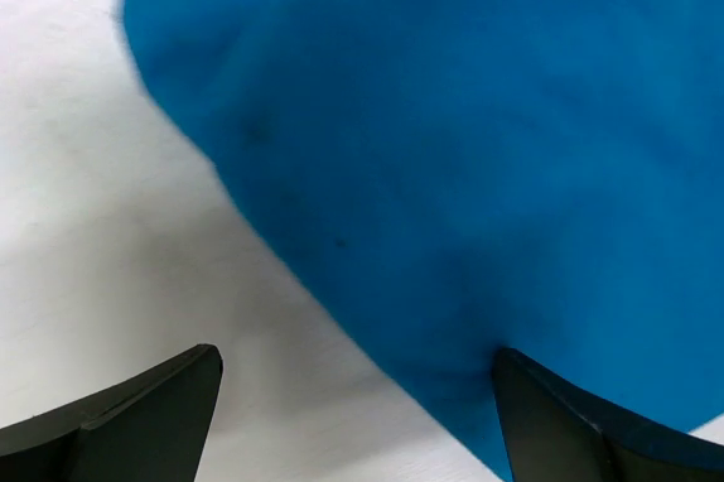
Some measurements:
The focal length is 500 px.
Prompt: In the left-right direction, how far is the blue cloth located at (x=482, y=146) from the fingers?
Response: right 0.036 metres

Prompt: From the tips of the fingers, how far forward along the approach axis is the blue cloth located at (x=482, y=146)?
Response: ~0.039 metres

